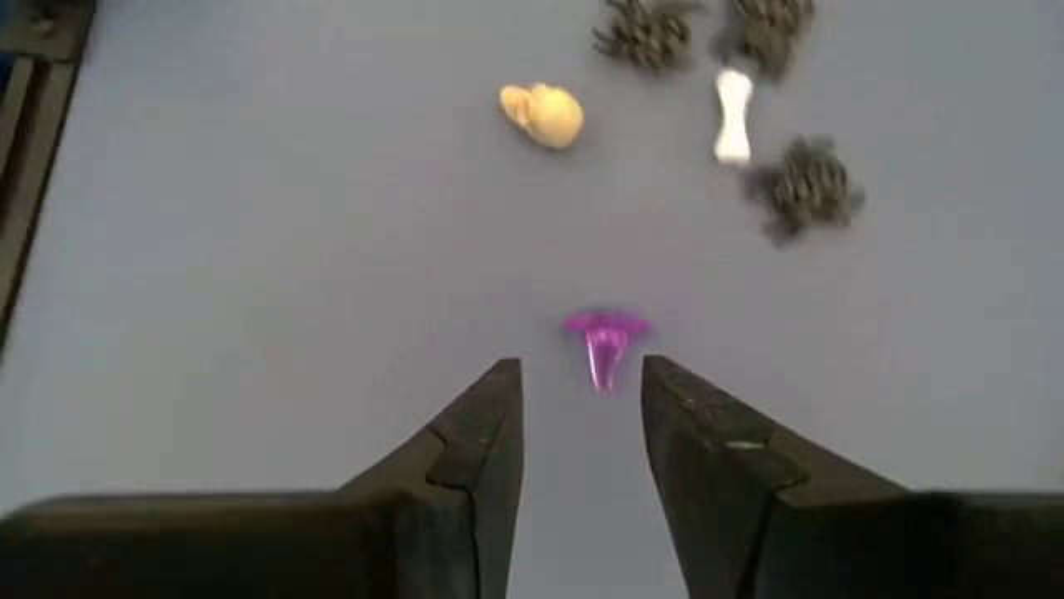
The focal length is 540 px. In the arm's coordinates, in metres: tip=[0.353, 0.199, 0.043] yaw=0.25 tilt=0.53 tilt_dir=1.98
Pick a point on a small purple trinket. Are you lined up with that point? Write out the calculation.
Small purple trinket: pixel (607, 326)
Spot straight below the gripper: (582, 387)
Error right in the picture ~ 0.006 m
Error up in the picture ~ 0.017 m
Picture right, in the arm's axes = (cos(yaw), sin(yaw)) = (cos(0.25), sin(0.25)) = (0.969, 0.247)
Picture up, in the arm's axes = (-sin(yaw), cos(yaw)) = (-0.247, 0.969)
Move = error right * picture right + error up * picture up = 0.006 * (0.969, 0.247) + 0.017 * (-0.247, 0.969) = (0.002, 0.018) m
Goal = tip + move = (0.353, 0.199) + (0.002, 0.018) = (0.355, 0.217) m
Length of the move = sqrt(0.002**2 + 0.018**2) = 0.018 m
Lined up (within 0.02 m)? 0.018 < 0.02, so yes
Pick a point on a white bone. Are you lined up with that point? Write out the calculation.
White bone: pixel (733, 82)
Spot straight below the gripper: (582, 387)
Error right in the picture ~ 0.044 m
Error up in the picture ~ 0.086 m
Picture right, in the arm's axes = (cos(yaw), sin(yaw)) = (cos(0.25), sin(0.25)) = (0.969, 0.247)
Picture up, in the arm's axes = (-sin(yaw), cos(yaw)) = (-0.247, 0.969)
Move = error right * picture right + error up * picture up = 0.044 * (0.969, 0.247) + 0.086 * (-0.247, 0.969) = (0.021, 0.094) m
Goal = tip + move = (0.353, 0.199) + (0.021, 0.094) = (0.374, 0.293) m
Length of the move = sqrt(0.021**2 + 0.094**2) = 0.096 m
Lined up (within 0.02 m)? 0.096 >= 0.02, so no
